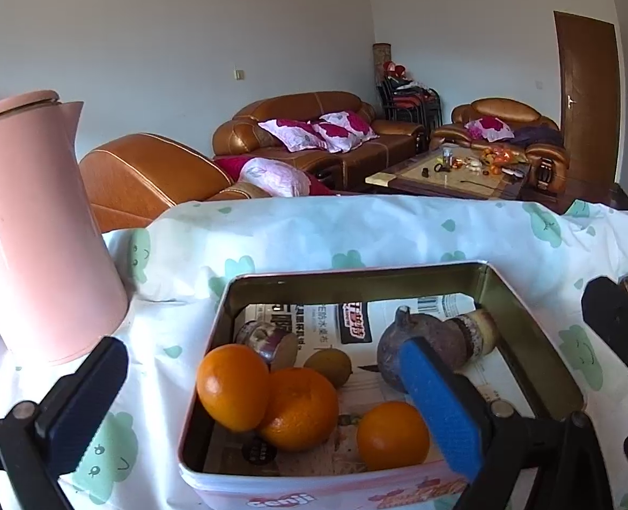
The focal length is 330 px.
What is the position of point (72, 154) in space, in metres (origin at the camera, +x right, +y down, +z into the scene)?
(-0.198, -0.085, 0.209)

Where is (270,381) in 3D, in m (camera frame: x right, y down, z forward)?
(-0.021, 0.064, 0.157)

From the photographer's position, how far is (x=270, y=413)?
14.4 centimetres

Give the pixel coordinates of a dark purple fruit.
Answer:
[422,329]

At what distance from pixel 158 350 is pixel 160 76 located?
245.0 cm

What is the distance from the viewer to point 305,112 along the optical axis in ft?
9.109

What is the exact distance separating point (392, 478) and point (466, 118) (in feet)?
13.448

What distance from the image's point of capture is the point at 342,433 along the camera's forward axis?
167mm

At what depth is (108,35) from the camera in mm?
1546

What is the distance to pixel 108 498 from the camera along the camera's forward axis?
111 mm

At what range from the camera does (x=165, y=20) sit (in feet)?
6.002

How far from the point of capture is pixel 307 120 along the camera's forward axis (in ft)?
9.010

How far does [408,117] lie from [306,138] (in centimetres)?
204.3

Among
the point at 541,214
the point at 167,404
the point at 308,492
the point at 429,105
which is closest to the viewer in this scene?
the point at 308,492

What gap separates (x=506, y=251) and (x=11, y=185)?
0.402 meters

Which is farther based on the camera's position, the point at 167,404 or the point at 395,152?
the point at 395,152

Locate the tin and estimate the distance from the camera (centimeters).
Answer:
(534,340), 16.9 centimeters

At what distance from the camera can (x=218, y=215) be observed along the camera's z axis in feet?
0.995

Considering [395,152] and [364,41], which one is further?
[364,41]
